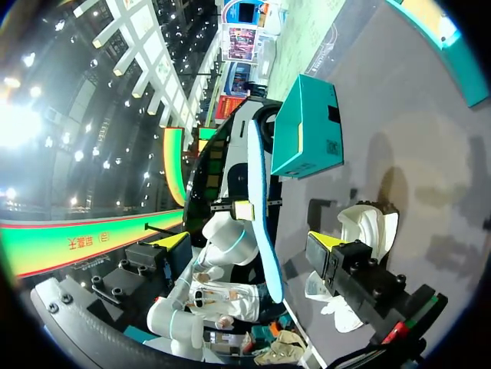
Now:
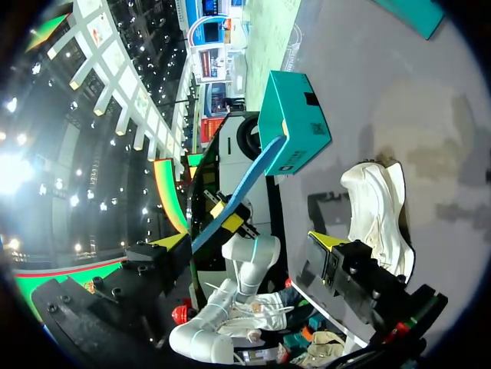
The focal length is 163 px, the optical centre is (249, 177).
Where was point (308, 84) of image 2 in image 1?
[334, 97]
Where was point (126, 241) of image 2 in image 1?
[123, 201]
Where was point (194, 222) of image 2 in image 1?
[193, 196]
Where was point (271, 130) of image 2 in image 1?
[287, 129]
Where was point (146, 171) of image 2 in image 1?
[155, 136]
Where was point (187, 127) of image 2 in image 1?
[204, 100]
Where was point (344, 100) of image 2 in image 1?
[366, 128]
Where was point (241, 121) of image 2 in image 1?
[259, 107]
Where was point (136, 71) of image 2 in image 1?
[163, 37]
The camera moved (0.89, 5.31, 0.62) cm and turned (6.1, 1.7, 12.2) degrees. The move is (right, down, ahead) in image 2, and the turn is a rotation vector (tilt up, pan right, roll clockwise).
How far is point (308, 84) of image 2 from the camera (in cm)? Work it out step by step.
In image 1: (334, 97)
Lens distortion: too large to triangulate
Estimated depth ≈ 48.7 cm
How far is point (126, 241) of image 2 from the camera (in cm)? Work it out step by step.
In image 1: (123, 201)
Lens distortion: too large to triangulate
Estimated depth ≈ 476.5 cm
